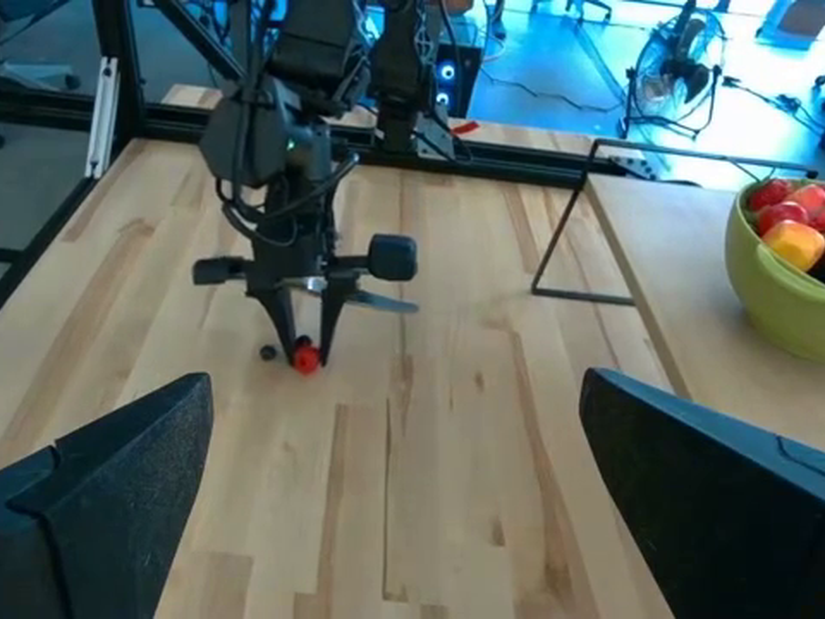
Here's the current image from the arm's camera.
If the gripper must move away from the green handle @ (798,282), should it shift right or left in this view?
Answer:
left
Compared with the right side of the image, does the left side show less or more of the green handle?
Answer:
less
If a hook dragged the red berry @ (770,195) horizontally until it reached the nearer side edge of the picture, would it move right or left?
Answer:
right
